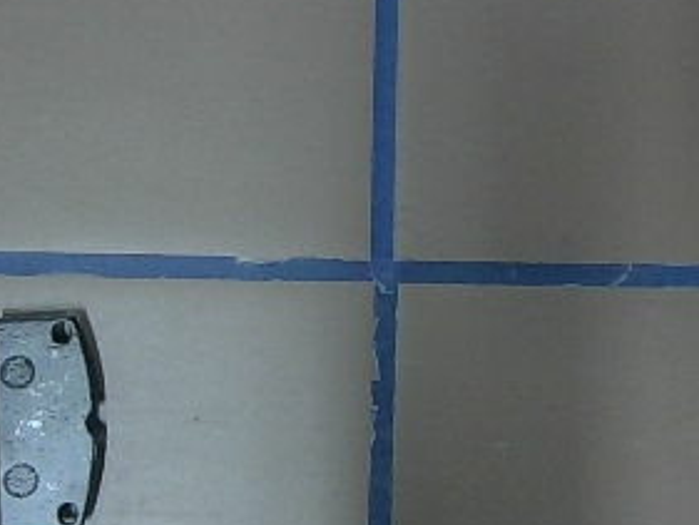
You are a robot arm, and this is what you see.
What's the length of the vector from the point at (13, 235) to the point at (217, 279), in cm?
8.8 centimetres

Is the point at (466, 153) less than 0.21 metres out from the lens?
No

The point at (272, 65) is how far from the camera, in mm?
492 millimetres

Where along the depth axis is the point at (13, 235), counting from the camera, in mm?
492 millimetres

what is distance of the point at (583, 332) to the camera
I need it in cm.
49.7 centimetres

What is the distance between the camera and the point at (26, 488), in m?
0.487 metres

